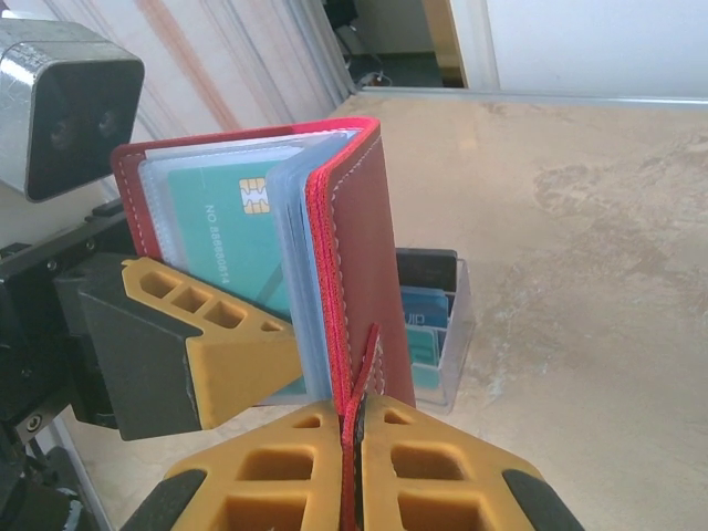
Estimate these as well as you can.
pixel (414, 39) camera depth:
2.576 m
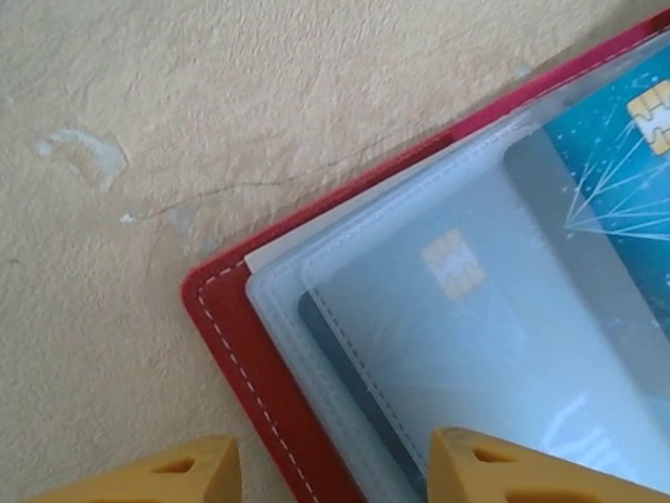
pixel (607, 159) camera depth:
0.103 m
